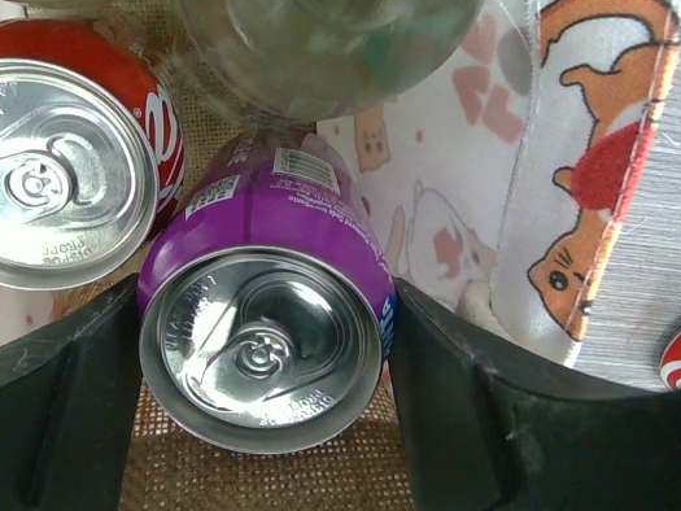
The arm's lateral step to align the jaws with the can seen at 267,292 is 0.001 meters to the right.
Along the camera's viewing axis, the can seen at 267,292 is 0.109 meters out.
